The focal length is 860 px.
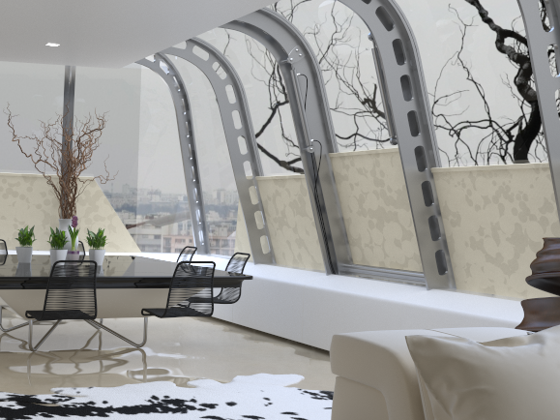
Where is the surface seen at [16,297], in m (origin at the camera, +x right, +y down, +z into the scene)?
(-2.17, 0.72, 6.95)

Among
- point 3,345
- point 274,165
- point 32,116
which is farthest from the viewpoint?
point 32,116

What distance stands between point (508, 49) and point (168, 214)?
20.5 ft

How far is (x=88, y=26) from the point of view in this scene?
7.43 m

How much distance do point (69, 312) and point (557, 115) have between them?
3.96 meters

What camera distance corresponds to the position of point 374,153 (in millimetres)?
7782

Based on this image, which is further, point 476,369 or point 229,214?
point 229,214

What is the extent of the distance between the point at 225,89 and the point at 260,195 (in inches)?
52.1

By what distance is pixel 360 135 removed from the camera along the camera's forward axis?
8046 millimetres

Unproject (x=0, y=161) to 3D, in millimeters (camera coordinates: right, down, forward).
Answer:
(-3578, -627, 10755)

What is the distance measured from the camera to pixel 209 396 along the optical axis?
602cm

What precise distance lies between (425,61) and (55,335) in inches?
178

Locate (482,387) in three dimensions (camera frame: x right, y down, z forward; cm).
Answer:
(63, 56, 276)

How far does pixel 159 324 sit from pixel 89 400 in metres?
4.05

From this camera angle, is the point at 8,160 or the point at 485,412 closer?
the point at 485,412

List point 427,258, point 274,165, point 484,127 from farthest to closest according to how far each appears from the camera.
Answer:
point 274,165 > point 427,258 > point 484,127

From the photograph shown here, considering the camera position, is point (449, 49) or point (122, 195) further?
point (122, 195)

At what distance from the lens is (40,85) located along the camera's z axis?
1059 centimetres

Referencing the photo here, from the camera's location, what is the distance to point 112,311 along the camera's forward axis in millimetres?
7590

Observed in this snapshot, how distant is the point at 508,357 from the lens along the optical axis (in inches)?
112

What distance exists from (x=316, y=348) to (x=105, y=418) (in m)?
3.56

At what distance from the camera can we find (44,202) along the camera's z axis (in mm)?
10979

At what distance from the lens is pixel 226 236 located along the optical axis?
36.5ft
